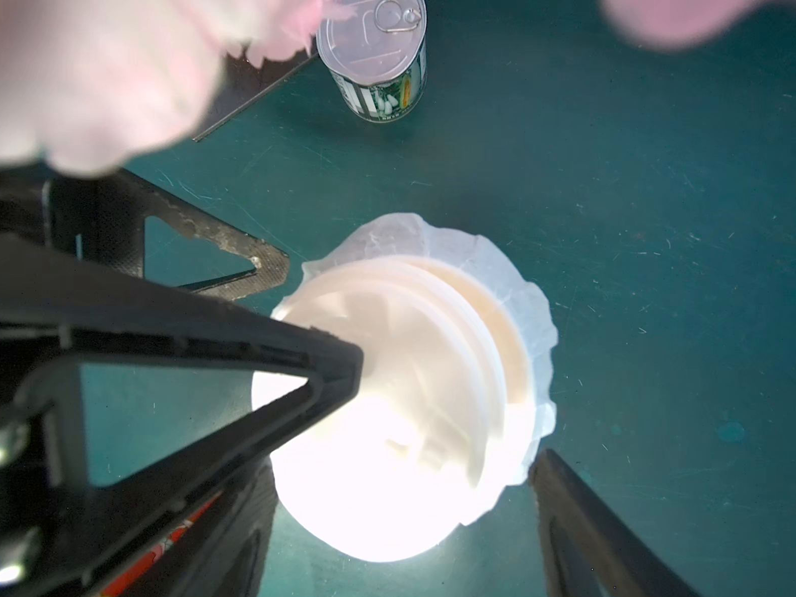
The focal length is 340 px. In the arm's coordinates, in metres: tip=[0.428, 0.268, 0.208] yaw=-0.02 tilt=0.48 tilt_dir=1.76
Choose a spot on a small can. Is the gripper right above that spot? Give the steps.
Small can: at (371, 47)
Where the gripper would land: (421, 355)
Offset right in the picture ≈ -0.033 m
Offset up in the picture ≈ 0.205 m
Picture right, in the arm's axes = (cos(yaw), sin(yaw)) = (cos(-0.02), sin(-0.02)) = (1.000, -0.020)
Picture up, in the arm's axes = (-sin(yaw), cos(yaw)) = (0.020, 1.000)
Move = offset right * picture right + offset up * picture up = -0.033 * (1.000, -0.020) + 0.205 * (0.020, 1.000) = (-0.029, 0.206) m
Goal = tip + move = (0.428, 0.268) + (-0.029, 0.206) = (0.399, 0.474) m
Length of the move = sqrt((-0.029)^2 + 0.206^2) = 0.208 m
Lined up (within 0.02 m)? 0.208 >= 0.02, so no
